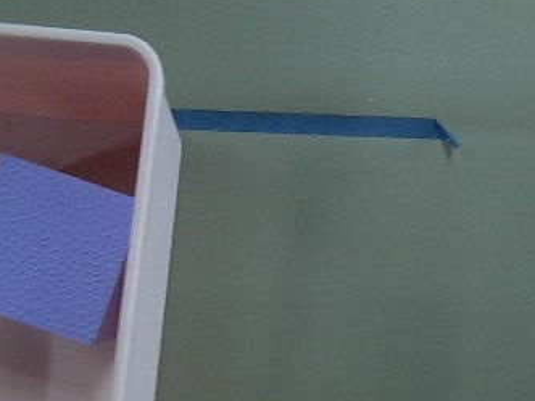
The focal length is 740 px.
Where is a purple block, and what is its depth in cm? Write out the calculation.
Position in the image: (44, 258)
Edge pixels: (29, 324), (79, 180)
Size in pixels = √((79 − 29)² + (324 − 180)²) = 152 px
Physical size ≈ 6.1 cm
Depth = focal length × physical size / size in pixels = 740 × 6.1 / 152 = 29.7 cm
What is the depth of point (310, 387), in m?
0.359
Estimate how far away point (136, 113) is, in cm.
33.6
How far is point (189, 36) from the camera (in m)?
0.358
